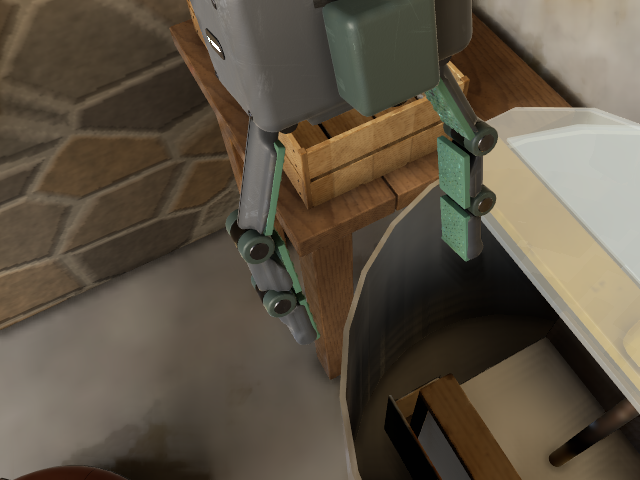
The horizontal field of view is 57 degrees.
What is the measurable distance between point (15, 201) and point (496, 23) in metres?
1.00

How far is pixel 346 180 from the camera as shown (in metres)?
0.78

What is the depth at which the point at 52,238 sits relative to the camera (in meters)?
1.34

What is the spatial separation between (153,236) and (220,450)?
1.820 ft

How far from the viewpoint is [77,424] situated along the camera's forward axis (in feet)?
4.50

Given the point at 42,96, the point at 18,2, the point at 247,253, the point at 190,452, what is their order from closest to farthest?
the point at 247,253 → the point at 18,2 → the point at 42,96 → the point at 190,452

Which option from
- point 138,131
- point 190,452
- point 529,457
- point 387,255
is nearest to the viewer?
point 387,255

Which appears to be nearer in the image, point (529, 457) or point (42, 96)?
point (529, 457)

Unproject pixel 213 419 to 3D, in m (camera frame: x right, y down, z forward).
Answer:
(-0.246, 0.414, 1.357)

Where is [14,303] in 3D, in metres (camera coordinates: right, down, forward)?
(-0.752, 0.156, 1.449)

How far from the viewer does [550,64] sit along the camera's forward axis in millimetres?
945

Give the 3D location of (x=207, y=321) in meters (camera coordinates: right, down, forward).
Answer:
(-0.284, 0.206, 1.486)

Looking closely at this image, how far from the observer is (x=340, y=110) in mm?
228

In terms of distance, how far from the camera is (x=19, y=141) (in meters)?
1.10

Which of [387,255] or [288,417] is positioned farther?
[288,417]

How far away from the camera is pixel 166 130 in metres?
1.26

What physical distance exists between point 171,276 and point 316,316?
0.59 meters

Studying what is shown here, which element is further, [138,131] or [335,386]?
[335,386]

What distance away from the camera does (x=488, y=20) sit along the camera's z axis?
3.415 feet

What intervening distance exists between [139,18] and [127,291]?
2.485 ft

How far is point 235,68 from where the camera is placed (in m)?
0.20

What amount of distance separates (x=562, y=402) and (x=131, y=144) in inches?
38.33

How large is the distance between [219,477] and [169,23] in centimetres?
94.2
